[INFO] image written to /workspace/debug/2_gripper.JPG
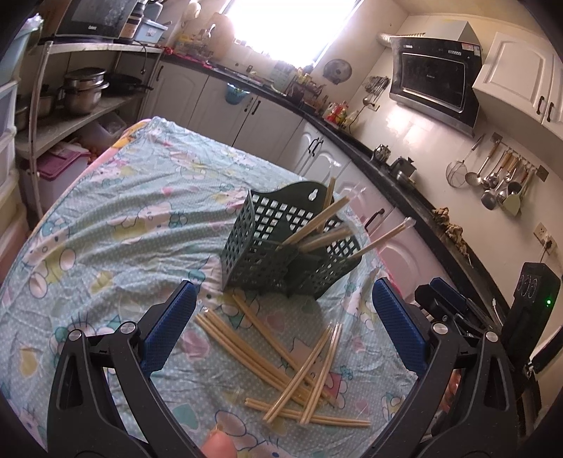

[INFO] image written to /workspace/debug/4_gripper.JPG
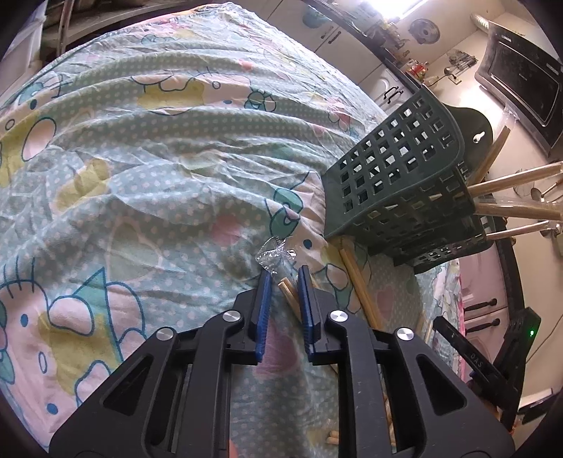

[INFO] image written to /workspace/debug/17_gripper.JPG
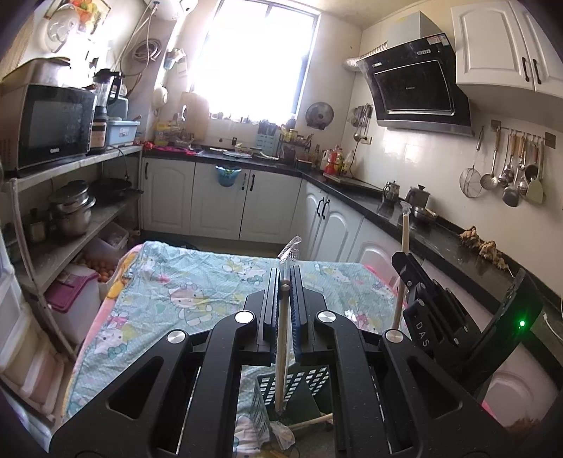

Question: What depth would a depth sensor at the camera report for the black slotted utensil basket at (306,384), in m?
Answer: 0.209

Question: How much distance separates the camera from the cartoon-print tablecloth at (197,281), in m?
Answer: 0.480

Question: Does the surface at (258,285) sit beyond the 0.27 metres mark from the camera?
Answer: Yes

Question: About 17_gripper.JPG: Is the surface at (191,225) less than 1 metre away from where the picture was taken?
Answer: No

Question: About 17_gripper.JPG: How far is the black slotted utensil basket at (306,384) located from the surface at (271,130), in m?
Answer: 2.078

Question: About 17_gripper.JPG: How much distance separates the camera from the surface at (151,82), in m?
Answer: 1.254

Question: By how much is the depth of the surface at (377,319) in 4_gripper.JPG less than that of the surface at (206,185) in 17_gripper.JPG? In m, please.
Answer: 1.340

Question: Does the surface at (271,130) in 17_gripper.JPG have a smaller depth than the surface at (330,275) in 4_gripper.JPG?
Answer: No

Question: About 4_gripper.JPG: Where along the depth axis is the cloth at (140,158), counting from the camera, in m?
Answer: 0.099

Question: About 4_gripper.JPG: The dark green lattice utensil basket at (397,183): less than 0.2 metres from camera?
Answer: Yes

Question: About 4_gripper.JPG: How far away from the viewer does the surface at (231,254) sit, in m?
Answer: 0.108

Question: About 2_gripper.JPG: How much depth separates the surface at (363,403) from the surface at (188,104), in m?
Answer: 1.108

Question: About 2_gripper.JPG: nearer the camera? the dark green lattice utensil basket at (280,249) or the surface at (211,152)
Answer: dark green lattice utensil basket at (280,249)

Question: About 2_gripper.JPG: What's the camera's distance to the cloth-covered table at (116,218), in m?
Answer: 0.250

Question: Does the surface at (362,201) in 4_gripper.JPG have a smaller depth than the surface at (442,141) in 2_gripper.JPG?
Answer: Yes

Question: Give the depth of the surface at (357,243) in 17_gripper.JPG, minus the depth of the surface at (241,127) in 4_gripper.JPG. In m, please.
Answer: 0.818

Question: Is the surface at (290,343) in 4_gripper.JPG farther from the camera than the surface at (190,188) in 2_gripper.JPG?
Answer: No

